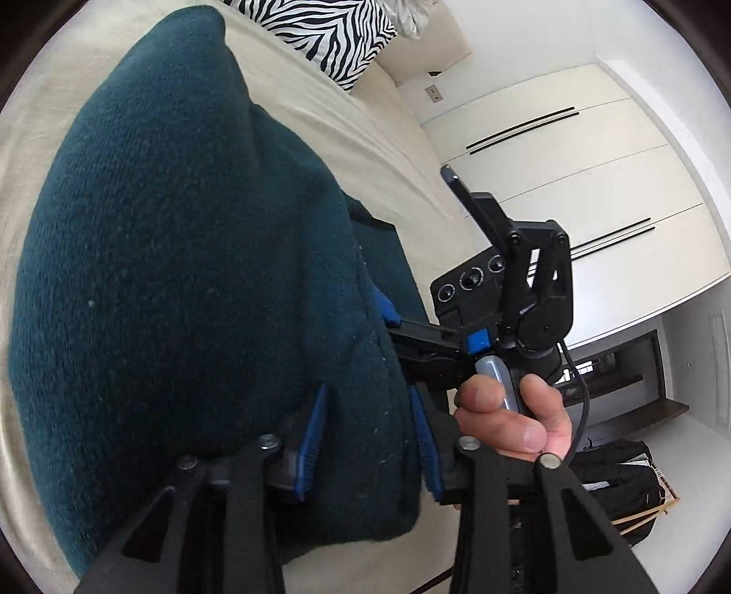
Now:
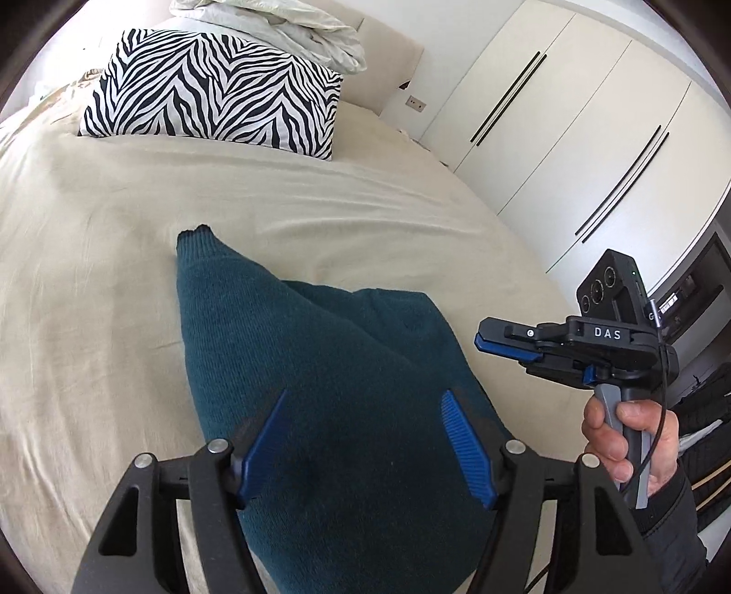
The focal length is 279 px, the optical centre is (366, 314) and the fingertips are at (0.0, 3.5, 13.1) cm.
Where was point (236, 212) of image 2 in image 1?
[263, 80]
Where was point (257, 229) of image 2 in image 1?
[277, 100]
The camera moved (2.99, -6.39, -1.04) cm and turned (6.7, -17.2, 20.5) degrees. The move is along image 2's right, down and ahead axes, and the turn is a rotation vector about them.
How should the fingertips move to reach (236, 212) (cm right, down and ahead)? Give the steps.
In image 1: (263, 80)
Lens distortion: too large to triangulate
Depth ≈ 26.6 cm
Right of the camera ≈ -14.2 cm
Down from the camera ≈ -11.2 cm
From the fingertips = (right, down, depth) − fingertips = (-14.2, -11.2, 26.6) − (0.0, 3.5, 13.1) = (-14.2, -14.7, 13.5) cm
Between the fingers? no
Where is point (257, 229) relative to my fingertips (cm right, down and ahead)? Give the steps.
In image 1: (277, 100)
Lens distortion: too large to triangulate
Depth ≈ 26.4 cm
Right of the camera ≈ -11.3 cm
Down from the camera ≈ -8.8 cm
From the fingertips = (right, down, depth) − fingertips = (-11.3, -8.8, 26.4) − (0.0, 3.5, 13.1) = (-11.3, -12.3, 13.3) cm
Between the fingers? no
